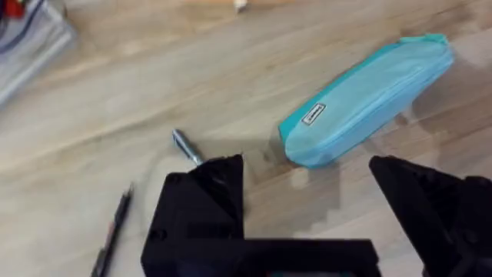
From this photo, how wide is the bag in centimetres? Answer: 8 cm
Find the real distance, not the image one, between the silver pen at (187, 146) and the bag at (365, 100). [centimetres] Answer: 23 cm
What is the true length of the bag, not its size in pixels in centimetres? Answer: 25 cm
